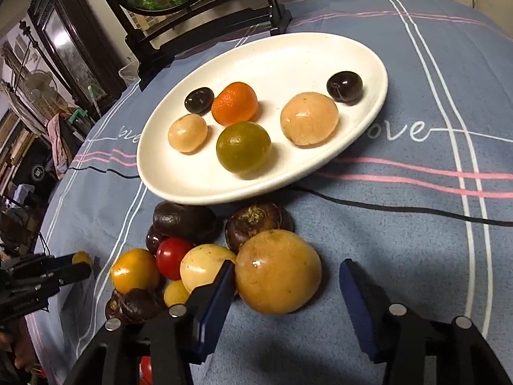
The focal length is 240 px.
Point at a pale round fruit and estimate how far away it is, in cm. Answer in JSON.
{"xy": [277, 270], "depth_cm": 10.4}
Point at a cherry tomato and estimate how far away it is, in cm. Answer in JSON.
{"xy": [171, 251], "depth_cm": 14.2}
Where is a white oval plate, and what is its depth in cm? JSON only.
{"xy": [284, 66], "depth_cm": 24.8}
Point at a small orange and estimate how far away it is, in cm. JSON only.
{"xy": [235, 104], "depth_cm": 18.8}
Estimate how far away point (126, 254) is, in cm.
14.4
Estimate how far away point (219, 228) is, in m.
0.167
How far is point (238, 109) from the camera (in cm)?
19.1
